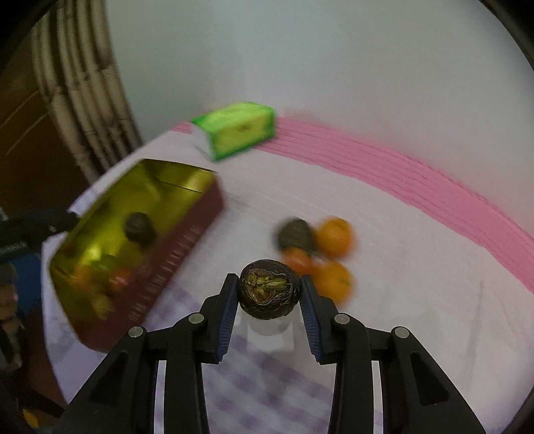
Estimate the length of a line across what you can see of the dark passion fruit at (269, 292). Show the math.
Real size ≈ 3.4 cm
Edge pixels: (269, 259), (269, 319)
Apparent size = 319 - 259 = 60 px
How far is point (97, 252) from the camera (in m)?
0.220
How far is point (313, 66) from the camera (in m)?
0.302
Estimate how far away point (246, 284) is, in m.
0.108
